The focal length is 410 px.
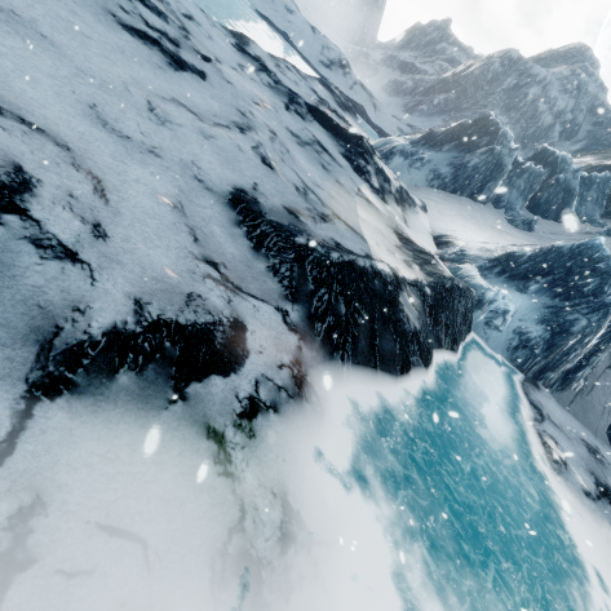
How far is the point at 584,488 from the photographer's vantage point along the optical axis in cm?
1245

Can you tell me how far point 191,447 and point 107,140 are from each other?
16.7 ft

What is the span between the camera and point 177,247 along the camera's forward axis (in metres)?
6.13

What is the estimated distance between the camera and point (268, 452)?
5183mm

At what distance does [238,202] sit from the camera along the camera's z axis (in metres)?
8.26

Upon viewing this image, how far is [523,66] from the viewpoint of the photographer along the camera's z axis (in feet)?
215

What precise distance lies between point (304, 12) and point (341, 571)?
245ft

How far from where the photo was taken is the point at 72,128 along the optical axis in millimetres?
6228

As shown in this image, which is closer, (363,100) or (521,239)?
(521,239)

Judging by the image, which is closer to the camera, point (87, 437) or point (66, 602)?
point (66, 602)

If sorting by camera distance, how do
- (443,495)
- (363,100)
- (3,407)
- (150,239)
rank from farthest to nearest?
(363,100)
(443,495)
(150,239)
(3,407)

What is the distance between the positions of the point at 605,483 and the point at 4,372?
53.5ft

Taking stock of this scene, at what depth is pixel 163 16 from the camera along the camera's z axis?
11.8 meters

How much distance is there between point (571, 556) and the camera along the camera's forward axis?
9.70 meters

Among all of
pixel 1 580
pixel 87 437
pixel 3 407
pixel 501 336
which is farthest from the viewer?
pixel 501 336

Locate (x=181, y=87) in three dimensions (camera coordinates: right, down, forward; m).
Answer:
(-3.19, -5.67, 10.40)

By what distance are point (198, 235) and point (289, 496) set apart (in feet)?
13.6

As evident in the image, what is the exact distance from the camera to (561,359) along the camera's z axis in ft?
57.5

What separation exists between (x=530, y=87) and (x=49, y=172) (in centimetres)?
8019

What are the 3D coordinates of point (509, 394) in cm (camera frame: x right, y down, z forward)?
(720, 309, 1452)

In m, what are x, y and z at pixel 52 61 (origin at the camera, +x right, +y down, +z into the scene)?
(-4.34, -4.21, 6.99)

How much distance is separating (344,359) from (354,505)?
2.53m
